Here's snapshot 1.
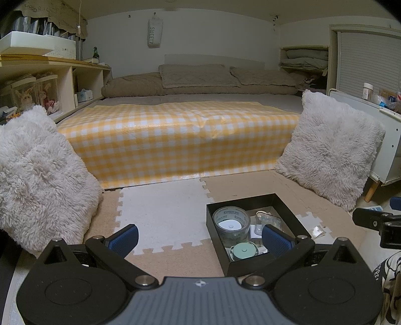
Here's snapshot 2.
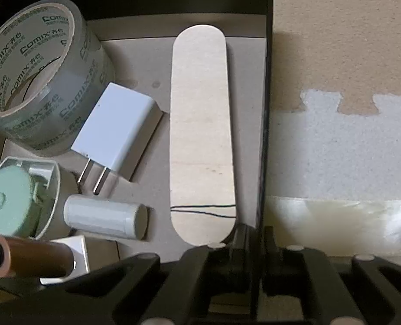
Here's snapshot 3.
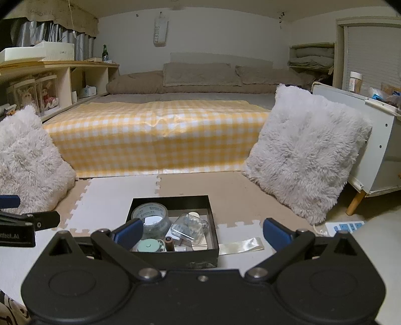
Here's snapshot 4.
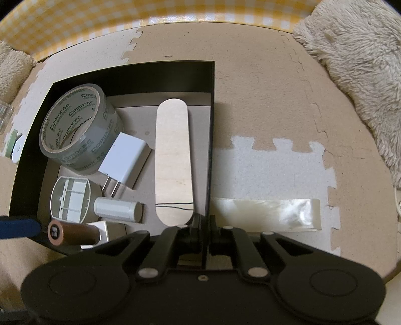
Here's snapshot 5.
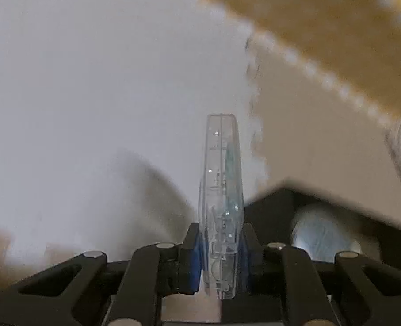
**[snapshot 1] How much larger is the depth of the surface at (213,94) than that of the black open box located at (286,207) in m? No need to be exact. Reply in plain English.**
The surface at (213,94) is more remote from the camera than the black open box located at (286,207) by 1.11m.

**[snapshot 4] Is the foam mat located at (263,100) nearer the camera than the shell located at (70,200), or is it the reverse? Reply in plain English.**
Of the shell located at (70,200) and the foam mat located at (263,100), the one nearer the lens is the shell.

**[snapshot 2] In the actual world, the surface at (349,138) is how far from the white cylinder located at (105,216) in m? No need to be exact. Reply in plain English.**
The distance from the surface at (349,138) to the white cylinder located at (105,216) is 0.14m.

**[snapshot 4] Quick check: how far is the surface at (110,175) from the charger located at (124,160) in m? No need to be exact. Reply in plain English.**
Taking depth into account, the surface at (110,175) and the charger located at (124,160) are 0.02m apart.

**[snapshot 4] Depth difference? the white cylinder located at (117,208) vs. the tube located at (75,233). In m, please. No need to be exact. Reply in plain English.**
The camera's distance to the white cylinder located at (117,208) is greater than its distance to the tube located at (75,233) by 0.05m.

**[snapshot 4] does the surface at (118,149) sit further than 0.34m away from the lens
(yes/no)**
no

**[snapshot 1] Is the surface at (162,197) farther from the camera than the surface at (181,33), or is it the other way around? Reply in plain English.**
Ranking the surface at (162,197) and the surface at (181,33) by depth, the farther comes out as the surface at (181,33).

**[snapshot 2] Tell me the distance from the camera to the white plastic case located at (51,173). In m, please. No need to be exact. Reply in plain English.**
The estimated depth of the white plastic case located at (51,173) from the camera is 0.17m.

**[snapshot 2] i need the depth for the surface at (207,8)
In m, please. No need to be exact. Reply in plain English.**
Relative to the camera, the surface at (207,8) sits at a depth of 0.18m.

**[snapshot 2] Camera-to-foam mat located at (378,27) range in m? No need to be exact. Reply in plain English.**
The depth of the foam mat located at (378,27) is 0.19m.

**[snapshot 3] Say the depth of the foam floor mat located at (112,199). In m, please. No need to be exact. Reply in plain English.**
The z-distance from the camera to the foam floor mat located at (112,199) is 0.55m.

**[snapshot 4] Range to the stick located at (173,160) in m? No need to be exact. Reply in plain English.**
Relative to the camera, the stick located at (173,160) sits at a depth of 0.17m.

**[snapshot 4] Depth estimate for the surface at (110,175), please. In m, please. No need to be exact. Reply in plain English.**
From the lens, the surface at (110,175) is about 0.16m away.

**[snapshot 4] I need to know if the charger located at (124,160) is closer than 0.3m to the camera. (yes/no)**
yes

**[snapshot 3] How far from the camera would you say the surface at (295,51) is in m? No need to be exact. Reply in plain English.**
The estimated depth of the surface at (295,51) from the camera is 1.69m.

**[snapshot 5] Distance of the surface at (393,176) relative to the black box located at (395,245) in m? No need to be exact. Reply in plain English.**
Taking depth into account, the black box located at (395,245) and the surface at (393,176) are 0.19m apart.

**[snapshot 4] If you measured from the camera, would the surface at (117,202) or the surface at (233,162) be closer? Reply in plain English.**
Comparing the surface at (117,202) and the surface at (233,162), the smaller distance from the camera belongs to the surface at (117,202).

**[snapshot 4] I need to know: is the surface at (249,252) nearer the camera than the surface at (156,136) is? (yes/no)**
yes

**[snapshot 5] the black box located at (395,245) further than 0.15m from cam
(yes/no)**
yes

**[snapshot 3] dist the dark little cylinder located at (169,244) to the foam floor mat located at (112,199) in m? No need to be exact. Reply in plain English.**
Measured point to point, the dark little cylinder located at (169,244) and the foam floor mat located at (112,199) are 0.33m apart.

